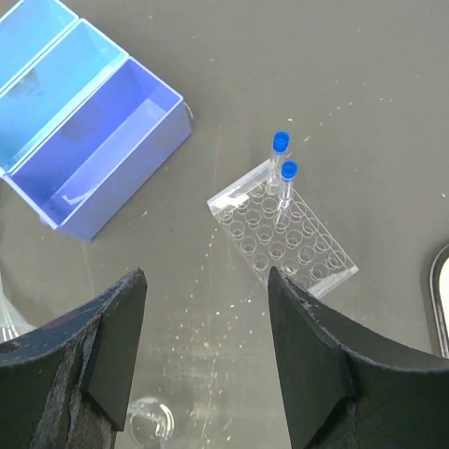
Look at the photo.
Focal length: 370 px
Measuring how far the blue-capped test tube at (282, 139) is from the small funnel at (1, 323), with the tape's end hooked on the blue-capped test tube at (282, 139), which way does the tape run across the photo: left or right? left
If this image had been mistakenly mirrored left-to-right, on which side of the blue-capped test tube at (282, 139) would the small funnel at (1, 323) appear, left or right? right
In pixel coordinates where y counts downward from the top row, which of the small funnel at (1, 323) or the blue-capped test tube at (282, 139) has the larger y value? the small funnel
